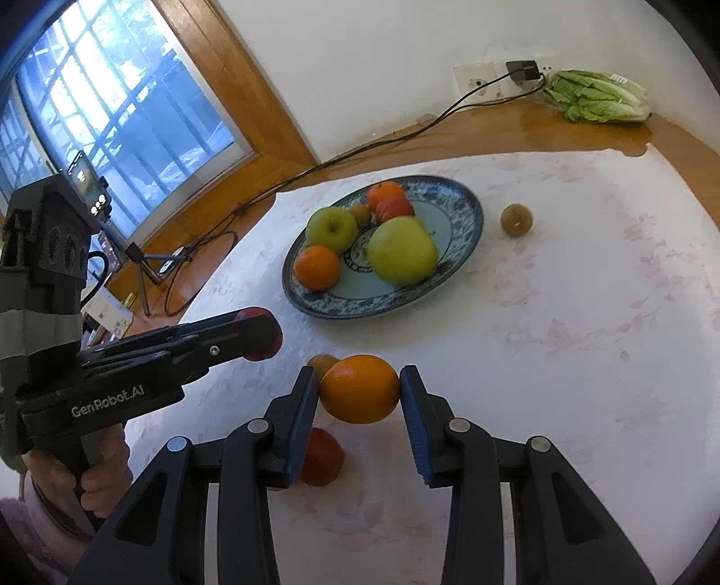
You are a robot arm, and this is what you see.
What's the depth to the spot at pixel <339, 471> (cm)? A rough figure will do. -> 13cm
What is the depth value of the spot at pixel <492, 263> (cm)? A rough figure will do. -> 17cm
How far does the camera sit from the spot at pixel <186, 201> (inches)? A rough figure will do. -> 24in
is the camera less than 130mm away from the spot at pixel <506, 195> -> No
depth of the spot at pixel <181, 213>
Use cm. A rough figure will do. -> 55cm
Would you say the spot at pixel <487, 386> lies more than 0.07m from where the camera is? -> Yes
